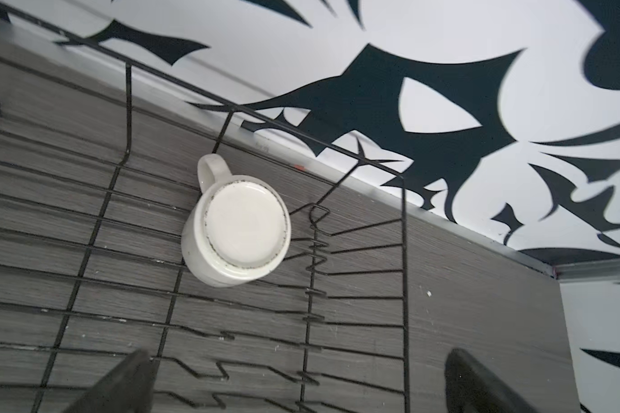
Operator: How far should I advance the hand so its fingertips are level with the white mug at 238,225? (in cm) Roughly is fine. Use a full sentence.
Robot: The forward distance from the fingertips along the gripper's axis to the white mug at 238,225 is 14 cm.
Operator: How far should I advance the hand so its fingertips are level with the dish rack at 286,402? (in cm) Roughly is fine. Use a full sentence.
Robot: The forward distance from the fingertips along the gripper's axis to the dish rack at 286,402 is 13 cm.
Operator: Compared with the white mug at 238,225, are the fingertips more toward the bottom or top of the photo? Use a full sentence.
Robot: The fingertips are closer to the bottom edge than the white mug at 238,225.
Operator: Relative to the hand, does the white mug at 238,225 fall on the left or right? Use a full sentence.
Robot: From the hand's current position, the white mug at 238,225 is to the left.
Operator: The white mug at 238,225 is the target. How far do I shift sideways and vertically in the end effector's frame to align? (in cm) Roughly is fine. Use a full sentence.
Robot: To line the gripper up with the white mug at 238,225 in its own frame, it should move 4 cm left and 4 cm down.
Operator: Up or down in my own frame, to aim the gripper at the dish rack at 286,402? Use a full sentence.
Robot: In the gripper frame, the vertical direction toward the dish rack at 286,402 is down.
